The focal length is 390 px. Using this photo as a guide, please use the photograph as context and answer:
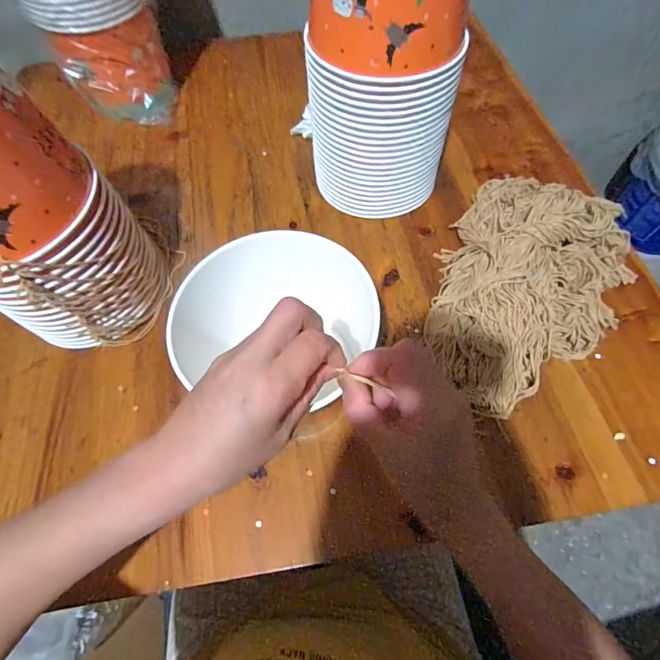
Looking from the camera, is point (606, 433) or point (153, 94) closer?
point (606, 433)

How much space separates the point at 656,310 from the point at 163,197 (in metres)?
0.621

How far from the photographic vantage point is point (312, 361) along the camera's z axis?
0.231 metres

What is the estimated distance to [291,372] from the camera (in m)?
0.224

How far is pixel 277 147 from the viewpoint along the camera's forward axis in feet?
1.917

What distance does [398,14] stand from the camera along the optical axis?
327 millimetres

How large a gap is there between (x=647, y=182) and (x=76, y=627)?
156.0 cm

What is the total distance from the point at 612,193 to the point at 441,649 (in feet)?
4.818

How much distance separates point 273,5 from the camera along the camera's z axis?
74.2cm

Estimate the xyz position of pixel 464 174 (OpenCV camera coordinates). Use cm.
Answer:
(18.7, -21.6, 54.9)

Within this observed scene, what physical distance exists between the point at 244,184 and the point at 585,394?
19.35 inches

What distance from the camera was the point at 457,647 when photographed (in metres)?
0.283

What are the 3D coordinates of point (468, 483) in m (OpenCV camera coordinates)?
(0.124, 0.138, 0.354)

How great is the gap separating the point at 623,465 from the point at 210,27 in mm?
932

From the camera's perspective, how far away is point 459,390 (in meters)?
0.386

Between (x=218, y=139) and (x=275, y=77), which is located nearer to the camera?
(x=218, y=139)

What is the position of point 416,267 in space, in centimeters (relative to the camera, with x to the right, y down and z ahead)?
(10.5, -7.6, 48.0)

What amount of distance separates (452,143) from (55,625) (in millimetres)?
850

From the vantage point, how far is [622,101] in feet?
3.472

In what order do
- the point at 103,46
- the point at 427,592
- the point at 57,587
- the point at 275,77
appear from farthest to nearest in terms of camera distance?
the point at 275,77 > the point at 103,46 > the point at 427,592 > the point at 57,587

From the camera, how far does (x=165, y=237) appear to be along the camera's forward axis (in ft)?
1.693

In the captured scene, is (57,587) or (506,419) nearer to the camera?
(57,587)

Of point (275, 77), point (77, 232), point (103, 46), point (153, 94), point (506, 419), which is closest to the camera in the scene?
point (77, 232)
